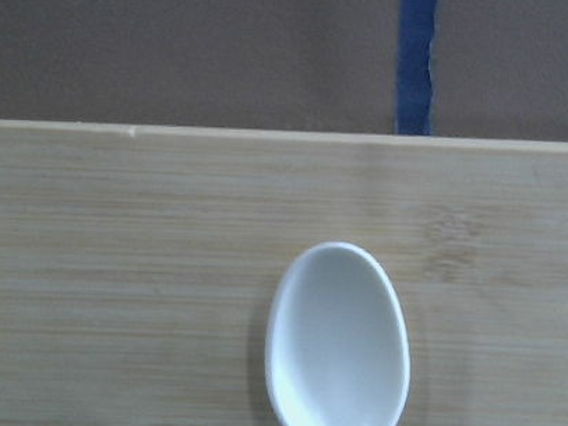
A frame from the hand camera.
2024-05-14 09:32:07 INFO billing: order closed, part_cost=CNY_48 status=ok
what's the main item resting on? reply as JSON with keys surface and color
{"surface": "wood-grain board", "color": "light tan"}
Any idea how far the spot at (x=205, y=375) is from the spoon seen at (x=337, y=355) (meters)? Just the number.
0.034
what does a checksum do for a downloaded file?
It lets you check that the file wasn't corrupted or changed in transit.
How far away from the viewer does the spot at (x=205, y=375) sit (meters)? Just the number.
0.162
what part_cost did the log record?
CNY_48
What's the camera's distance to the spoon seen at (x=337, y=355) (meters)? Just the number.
0.154
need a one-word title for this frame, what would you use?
Oval
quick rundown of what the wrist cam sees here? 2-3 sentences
A smooth white oval, hollowed-out object lies on a light wood-grain board, cut off by the bottom of the frame. Beyond the board's edge is a dark brownish-grey surface with a blue strip on it.
